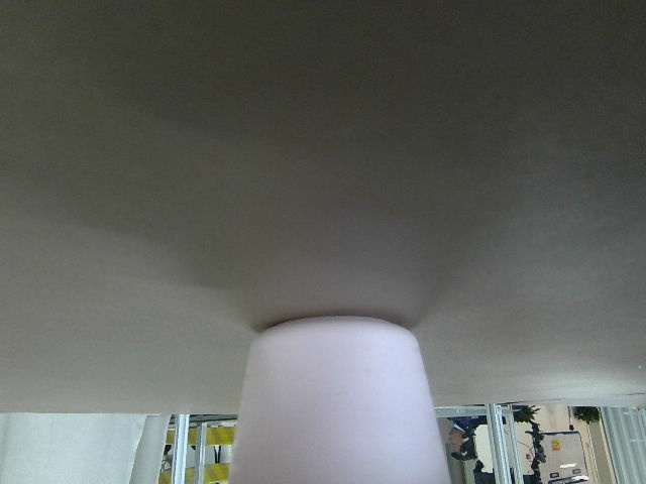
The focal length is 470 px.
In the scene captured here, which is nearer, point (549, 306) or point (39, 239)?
point (39, 239)

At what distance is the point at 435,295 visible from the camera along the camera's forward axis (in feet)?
0.400

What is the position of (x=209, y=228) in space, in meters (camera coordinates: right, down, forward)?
(-0.019, -0.003, 0.078)

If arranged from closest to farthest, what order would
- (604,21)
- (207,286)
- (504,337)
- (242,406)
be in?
(604,21)
(207,286)
(242,406)
(504,337)

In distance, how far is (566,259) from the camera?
9.7cm

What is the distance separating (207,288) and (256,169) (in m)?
0.057

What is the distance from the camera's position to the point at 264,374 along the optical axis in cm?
12.7

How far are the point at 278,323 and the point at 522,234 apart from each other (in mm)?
84

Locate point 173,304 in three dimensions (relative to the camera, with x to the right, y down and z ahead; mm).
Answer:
(-39, 16, 123)

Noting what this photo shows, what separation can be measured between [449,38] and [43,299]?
11.4 centimetres

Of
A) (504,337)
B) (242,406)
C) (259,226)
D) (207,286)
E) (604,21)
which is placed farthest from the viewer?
(504,337)

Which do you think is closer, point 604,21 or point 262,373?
point 604,21

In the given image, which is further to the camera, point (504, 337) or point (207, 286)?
point (504, 337)

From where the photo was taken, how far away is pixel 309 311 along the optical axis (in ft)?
0.439

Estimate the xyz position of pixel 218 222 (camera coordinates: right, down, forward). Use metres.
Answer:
(-0.017, -0.004, 0.076)

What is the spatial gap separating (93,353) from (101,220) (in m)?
0.144

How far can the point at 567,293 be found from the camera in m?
0.123

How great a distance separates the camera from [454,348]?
0.647 ft

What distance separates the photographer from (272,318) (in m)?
0.141

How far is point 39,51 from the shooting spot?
1.62 inches

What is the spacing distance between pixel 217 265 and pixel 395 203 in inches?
1.66

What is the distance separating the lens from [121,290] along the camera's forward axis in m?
0.110
